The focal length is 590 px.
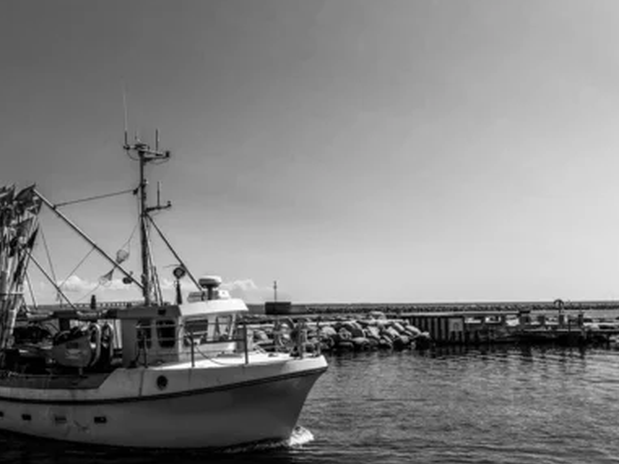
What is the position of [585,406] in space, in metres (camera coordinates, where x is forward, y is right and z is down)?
(21.66, 9.97, 6.35)

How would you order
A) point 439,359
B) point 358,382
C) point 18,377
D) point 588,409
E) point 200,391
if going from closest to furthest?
point 200,391 < point 18,377 < point 588,409 < point 358,382 < point 439,359

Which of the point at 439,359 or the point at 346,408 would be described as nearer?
the point at 346,408

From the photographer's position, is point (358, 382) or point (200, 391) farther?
point (358, 382)

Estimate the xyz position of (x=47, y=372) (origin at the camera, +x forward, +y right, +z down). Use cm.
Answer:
(1787, -809, 436)

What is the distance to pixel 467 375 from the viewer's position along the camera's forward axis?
3052 cm

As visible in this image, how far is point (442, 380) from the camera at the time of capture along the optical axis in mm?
28829

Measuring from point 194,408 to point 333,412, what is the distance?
7304mm

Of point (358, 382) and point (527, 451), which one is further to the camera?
point (358, 382)

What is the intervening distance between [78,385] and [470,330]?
38956 mm

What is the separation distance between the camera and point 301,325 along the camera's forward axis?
16.1m

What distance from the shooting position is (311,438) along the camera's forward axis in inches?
668

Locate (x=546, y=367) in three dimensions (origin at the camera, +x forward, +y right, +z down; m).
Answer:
(33.47, 13.22, 7.64)

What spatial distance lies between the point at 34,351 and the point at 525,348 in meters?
36.8

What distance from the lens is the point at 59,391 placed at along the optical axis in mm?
16412

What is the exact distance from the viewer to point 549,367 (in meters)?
33.4

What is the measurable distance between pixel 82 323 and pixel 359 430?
10.4 metres

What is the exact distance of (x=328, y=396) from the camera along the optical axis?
24221 mm

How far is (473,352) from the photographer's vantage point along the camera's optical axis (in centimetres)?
4241

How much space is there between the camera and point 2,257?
802 inches

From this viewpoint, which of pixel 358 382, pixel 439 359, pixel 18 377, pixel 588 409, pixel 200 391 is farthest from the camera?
pixel 439 359

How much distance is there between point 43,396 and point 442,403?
1413 centimetres

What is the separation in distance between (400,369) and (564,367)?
9056 millimetres
